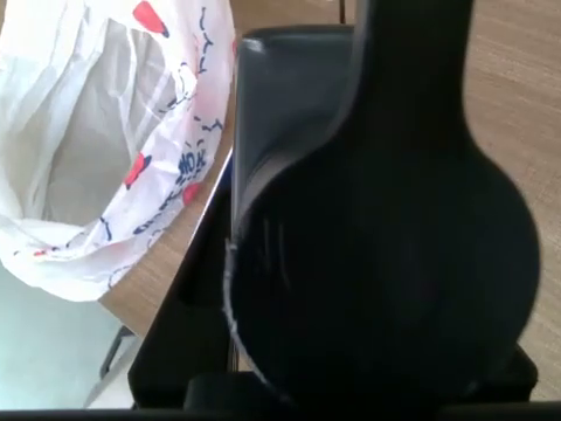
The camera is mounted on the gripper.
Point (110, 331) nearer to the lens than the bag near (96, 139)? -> No
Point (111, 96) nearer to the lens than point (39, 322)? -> Yes
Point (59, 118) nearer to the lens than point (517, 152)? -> No
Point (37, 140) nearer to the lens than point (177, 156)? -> No
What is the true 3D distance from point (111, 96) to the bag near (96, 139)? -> 4.9 cm
